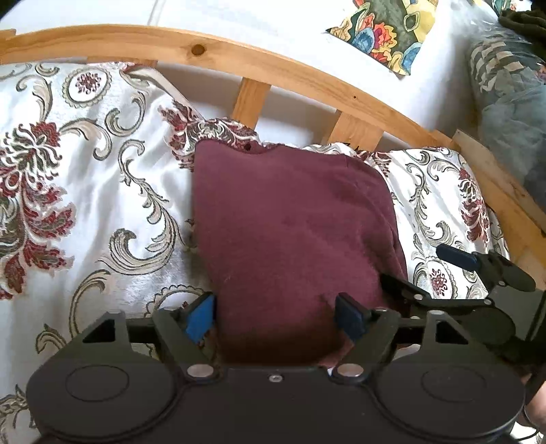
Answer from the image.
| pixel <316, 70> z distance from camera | 0.36 m |
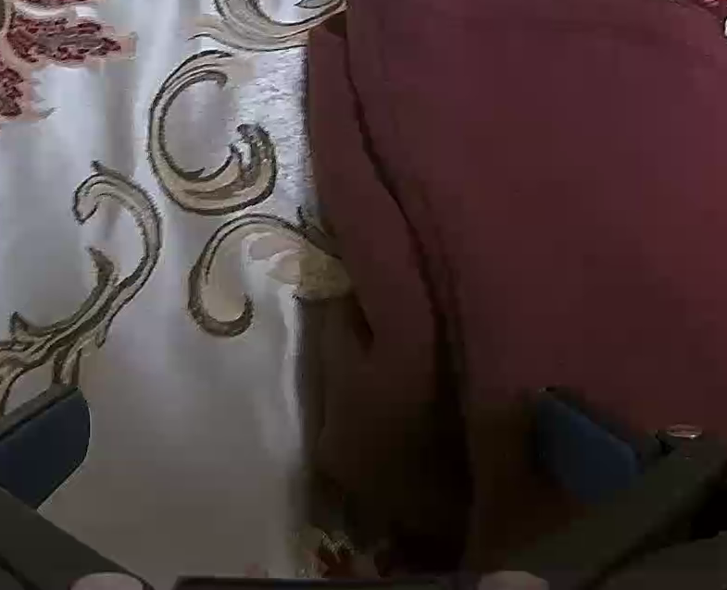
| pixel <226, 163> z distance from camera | 0.22 m |
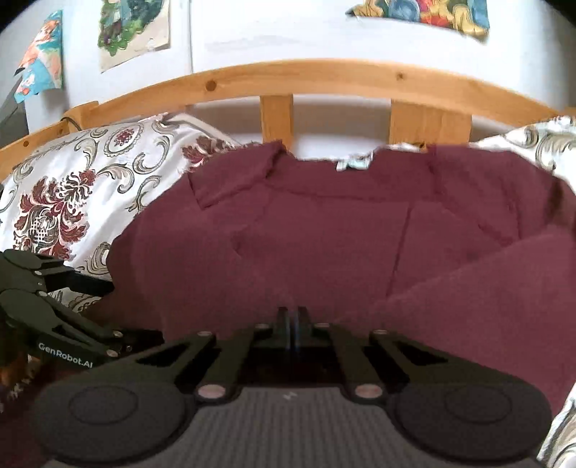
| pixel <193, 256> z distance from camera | 0.22 m |
